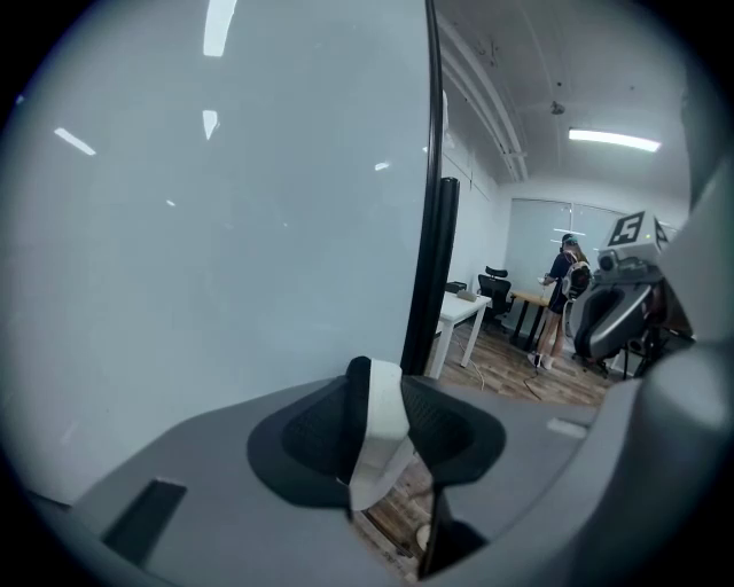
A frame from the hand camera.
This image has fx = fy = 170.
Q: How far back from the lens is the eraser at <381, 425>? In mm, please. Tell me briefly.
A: The depth of the eraser at <381, 425> is 89 mm.
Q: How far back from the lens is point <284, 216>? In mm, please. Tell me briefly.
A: The depth of point <284, 216> is 73 mm.
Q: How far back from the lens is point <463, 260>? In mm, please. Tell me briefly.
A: The depth of point <463, 260> is 2103 mm.
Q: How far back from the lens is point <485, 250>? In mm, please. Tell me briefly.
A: The depth of point <485, 250> is 2512 mm.
